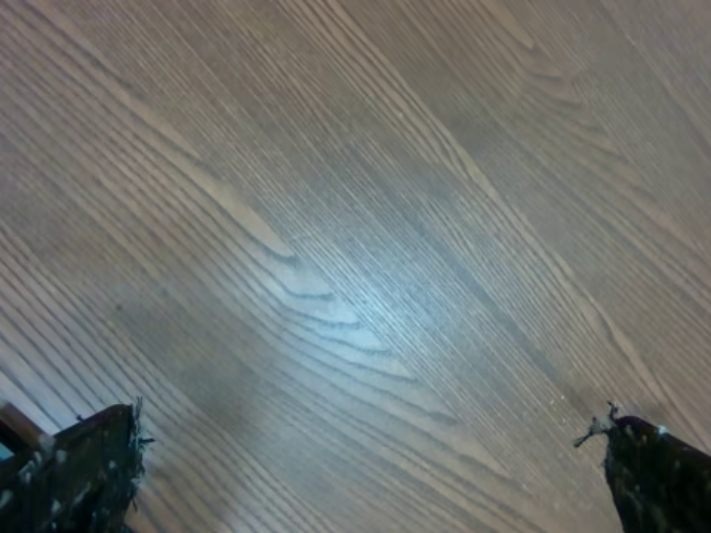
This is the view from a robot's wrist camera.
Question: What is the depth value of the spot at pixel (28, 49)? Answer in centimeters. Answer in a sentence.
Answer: The depth of the spot at pixel (28, 49) is 32.7 centimeters.

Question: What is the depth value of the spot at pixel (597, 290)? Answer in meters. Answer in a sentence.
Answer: The range from the camera to the spot at pixel (597, 290) is 0.417 meters.

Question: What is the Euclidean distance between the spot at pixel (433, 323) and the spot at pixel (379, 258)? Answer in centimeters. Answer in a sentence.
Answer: The straight-line distance between the spot at pixel (433, 323) and the spot at pixel (379, 258) is 6.7 centimeters.

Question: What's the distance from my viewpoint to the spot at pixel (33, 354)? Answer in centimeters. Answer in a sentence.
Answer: In camera coordinates, the spot at pixel (33, 354) has a depth of 31.6 centimeters.

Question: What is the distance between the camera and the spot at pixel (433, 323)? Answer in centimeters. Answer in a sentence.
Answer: The z-distance from the camera to the spot at pixel (433, 323) is 37.9 centimeters.

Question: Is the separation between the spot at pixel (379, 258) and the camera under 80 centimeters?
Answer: Yes.

